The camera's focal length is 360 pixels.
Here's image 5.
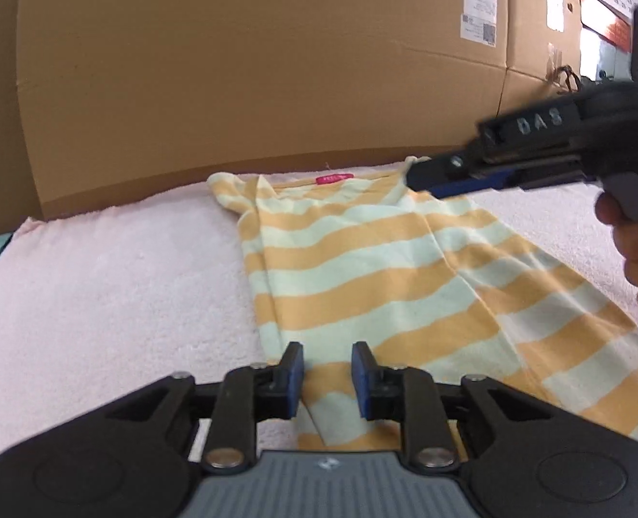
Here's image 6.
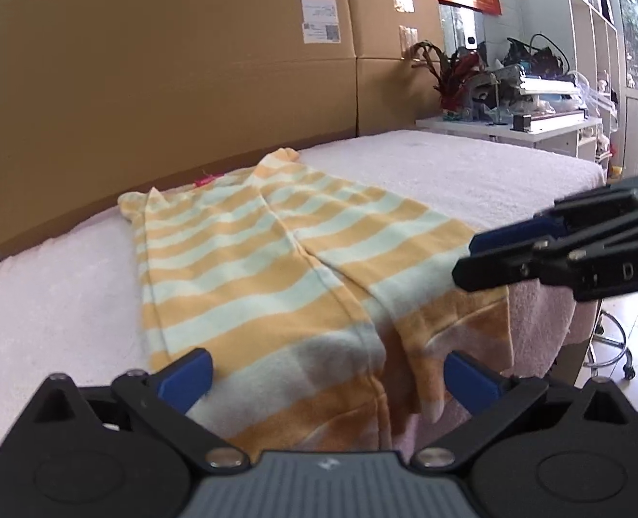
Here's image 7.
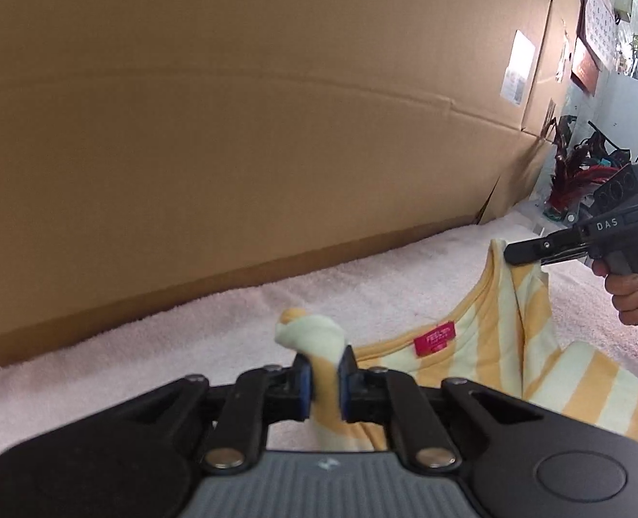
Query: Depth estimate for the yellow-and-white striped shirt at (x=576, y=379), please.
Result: ~7.8 in
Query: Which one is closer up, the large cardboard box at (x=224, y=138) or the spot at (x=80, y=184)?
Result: The spot at (x=80, y=184)
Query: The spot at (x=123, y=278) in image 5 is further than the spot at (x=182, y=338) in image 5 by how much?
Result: ~2.0 in
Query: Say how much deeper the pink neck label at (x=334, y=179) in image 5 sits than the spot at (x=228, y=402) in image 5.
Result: ~11.2 in
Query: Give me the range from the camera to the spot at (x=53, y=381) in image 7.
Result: ~6.4 in
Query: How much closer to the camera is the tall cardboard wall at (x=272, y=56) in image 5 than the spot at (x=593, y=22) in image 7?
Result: 6.9 in
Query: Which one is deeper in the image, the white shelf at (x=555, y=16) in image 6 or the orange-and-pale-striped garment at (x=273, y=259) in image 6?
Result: The white shelf
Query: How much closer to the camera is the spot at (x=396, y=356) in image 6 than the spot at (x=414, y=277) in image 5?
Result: 1.4 in
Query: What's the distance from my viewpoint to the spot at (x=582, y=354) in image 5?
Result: ~5.7 in
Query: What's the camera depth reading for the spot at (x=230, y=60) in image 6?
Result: ~18.2 in
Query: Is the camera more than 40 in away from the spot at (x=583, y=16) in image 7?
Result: No
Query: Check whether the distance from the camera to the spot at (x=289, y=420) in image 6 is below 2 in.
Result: No
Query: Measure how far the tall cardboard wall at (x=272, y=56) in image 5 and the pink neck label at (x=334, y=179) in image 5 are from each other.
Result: ~6.0 in
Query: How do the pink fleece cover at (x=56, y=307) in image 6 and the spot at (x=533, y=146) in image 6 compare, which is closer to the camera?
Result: The pink fleece cover at (x=56, y=307) in image 6
